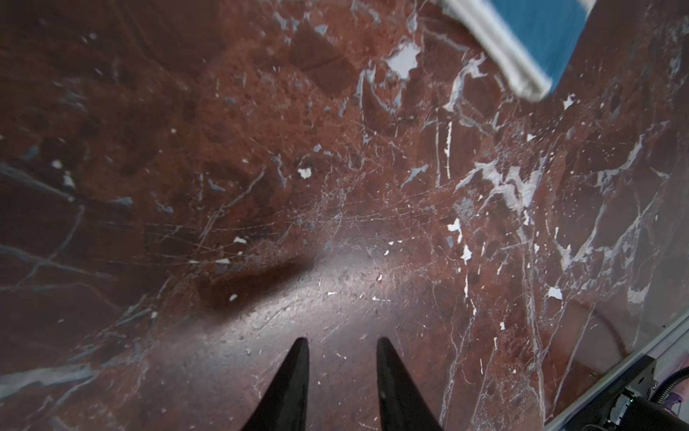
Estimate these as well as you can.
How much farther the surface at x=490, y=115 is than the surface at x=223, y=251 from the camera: 5 cm.
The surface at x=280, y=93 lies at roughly 11 cm from the camera.
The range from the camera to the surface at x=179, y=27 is 9 cm.
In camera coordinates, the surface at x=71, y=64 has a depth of 8 cm.
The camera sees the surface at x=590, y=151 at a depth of 21 cm.
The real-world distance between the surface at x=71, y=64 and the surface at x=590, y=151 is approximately 34 cm.
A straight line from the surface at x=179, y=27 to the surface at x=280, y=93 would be 4 cm long.
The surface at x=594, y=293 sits 26 cm from the camera.
